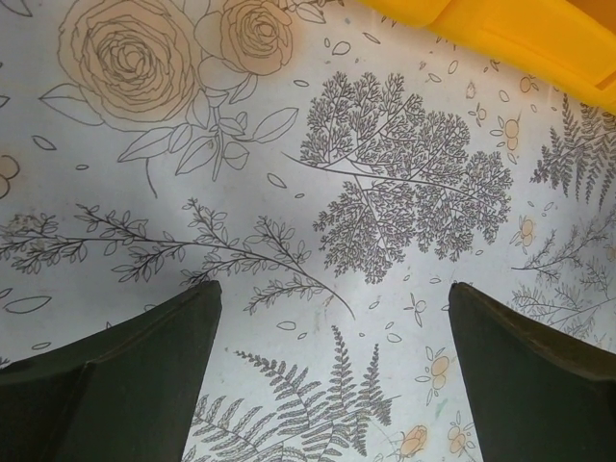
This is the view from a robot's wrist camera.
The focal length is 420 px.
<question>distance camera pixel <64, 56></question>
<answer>12.2 centimeters</answer>
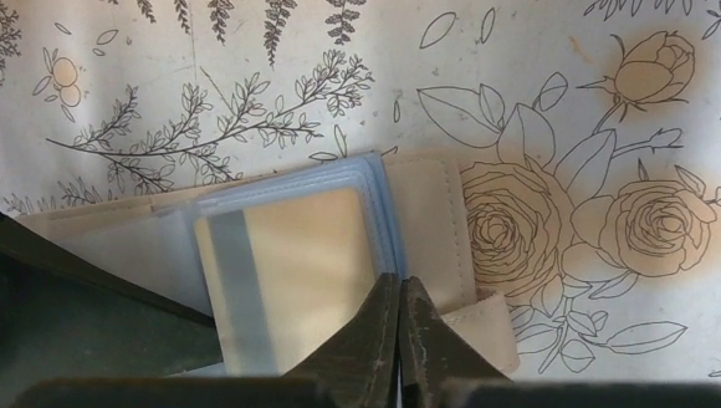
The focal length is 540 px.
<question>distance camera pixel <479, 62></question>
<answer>14.2 centimeters</answer>
